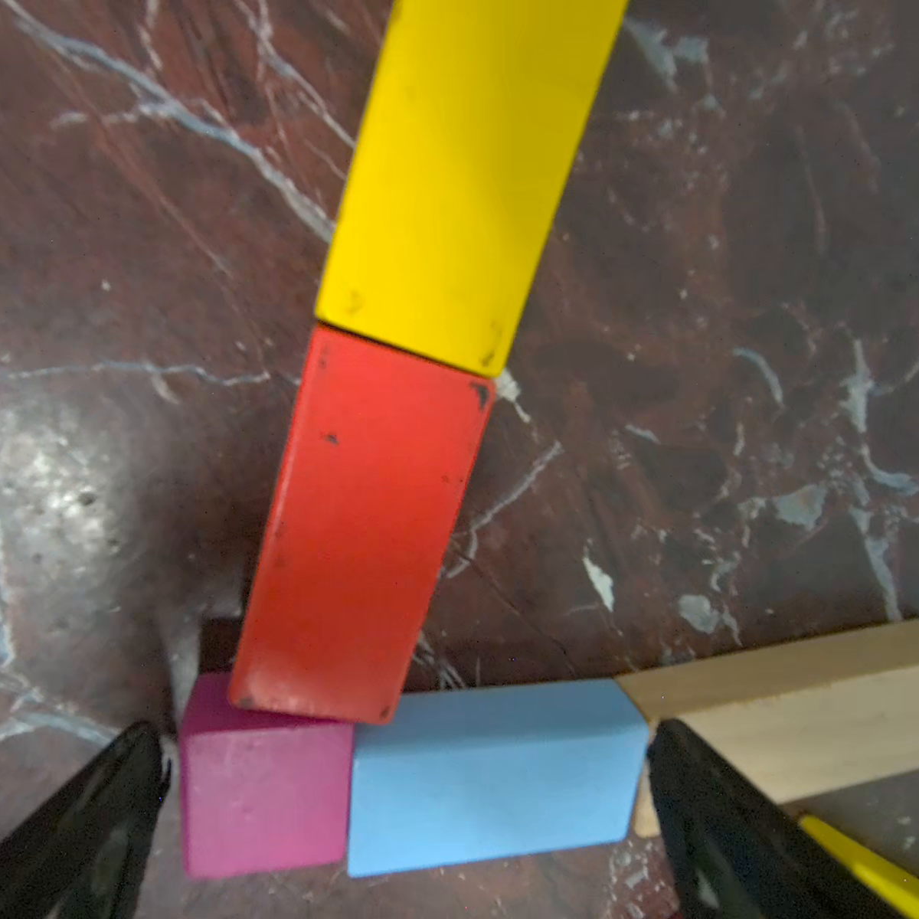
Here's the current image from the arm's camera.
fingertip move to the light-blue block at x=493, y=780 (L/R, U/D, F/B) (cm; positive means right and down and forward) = +1.7, +1.1, +0.1
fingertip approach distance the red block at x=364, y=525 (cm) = 0.6
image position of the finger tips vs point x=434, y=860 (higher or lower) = higher
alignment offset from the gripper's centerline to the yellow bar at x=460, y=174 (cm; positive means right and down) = +0.7, -8.8
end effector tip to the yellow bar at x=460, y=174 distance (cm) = 9.0
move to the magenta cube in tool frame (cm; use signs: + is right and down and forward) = -2.6, +0.3, -0.6
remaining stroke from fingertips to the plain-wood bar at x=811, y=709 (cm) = 1.6
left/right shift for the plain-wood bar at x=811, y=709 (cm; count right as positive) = +8.8
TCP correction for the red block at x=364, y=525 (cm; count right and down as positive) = -0.7, -4.1
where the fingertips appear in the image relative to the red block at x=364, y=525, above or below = below
